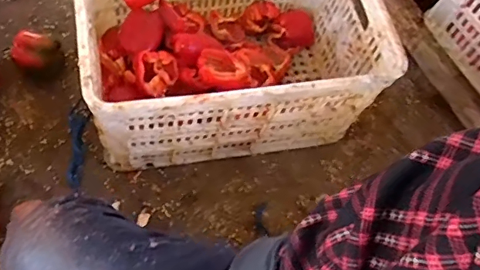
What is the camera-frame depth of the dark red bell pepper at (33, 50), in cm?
102.5
